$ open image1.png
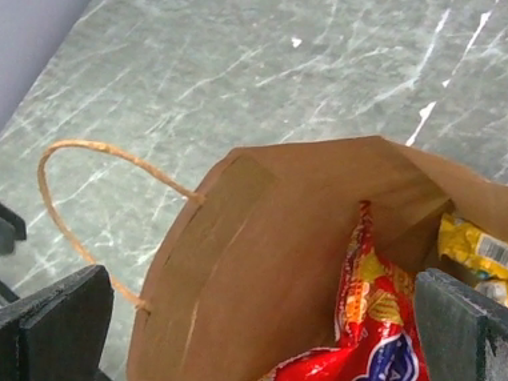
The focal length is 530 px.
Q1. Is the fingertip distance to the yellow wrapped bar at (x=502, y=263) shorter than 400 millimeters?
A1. Yes

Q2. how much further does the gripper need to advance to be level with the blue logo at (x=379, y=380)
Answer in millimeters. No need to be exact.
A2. 66

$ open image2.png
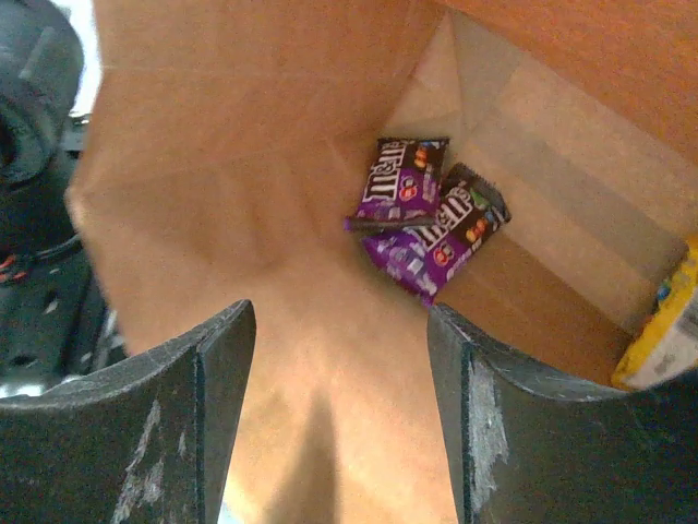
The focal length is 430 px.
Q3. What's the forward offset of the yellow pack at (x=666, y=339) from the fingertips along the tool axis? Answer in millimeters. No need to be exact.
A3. 48

